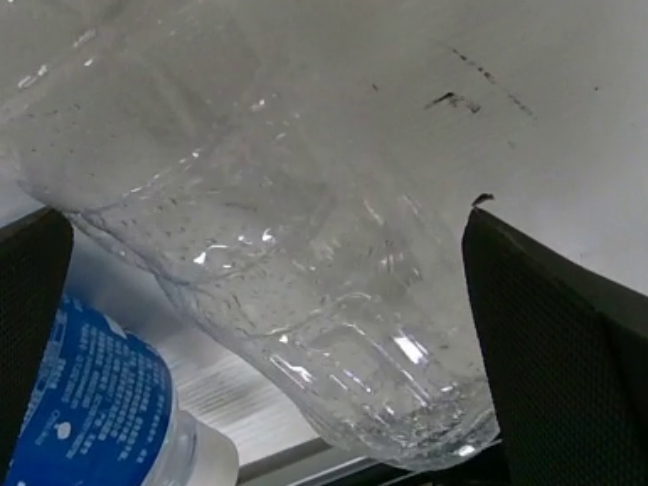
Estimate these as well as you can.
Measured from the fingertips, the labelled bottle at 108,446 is 8.6 centimeters away.
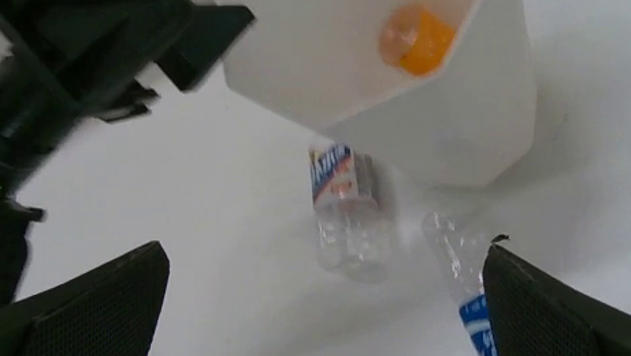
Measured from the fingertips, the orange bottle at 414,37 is 44.3 centimeters away.
